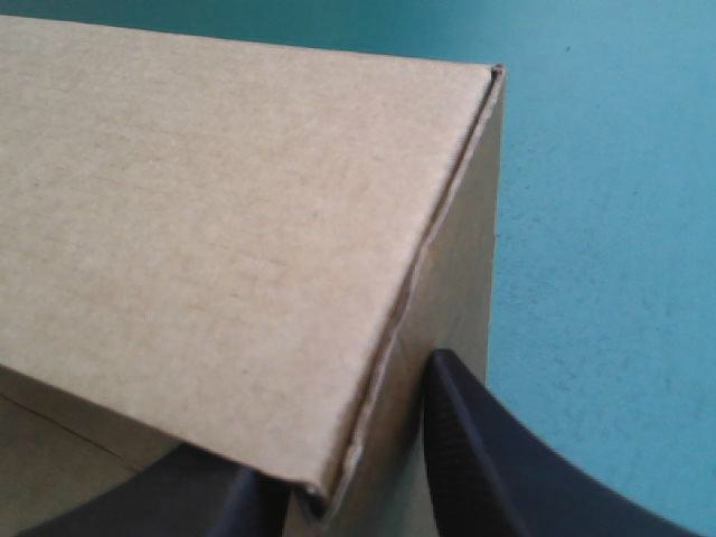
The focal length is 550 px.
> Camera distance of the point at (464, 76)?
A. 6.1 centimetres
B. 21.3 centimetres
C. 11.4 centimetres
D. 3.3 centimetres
C. 11.4 centimetres
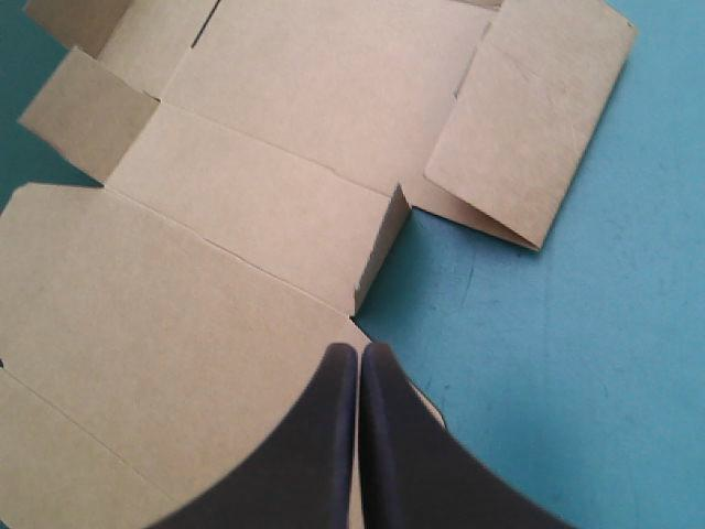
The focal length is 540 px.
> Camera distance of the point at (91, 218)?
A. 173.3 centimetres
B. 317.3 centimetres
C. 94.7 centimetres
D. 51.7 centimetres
D. 51.7 centimetres
